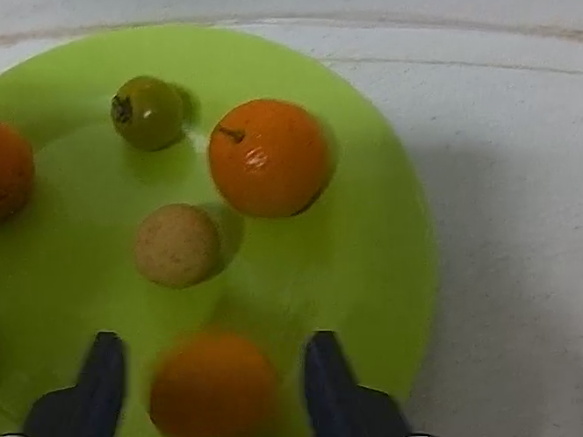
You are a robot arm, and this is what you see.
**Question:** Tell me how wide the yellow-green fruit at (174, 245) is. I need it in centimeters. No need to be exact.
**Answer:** 3 cm.

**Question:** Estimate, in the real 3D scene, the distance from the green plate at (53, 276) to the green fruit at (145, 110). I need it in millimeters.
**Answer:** 70 mm.

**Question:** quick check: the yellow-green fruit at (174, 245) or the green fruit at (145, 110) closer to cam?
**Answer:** The yellow-green fruit.

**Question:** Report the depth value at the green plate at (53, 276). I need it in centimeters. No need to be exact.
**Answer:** 19 cm.

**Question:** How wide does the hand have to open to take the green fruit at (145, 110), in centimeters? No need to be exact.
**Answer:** 3 cm.

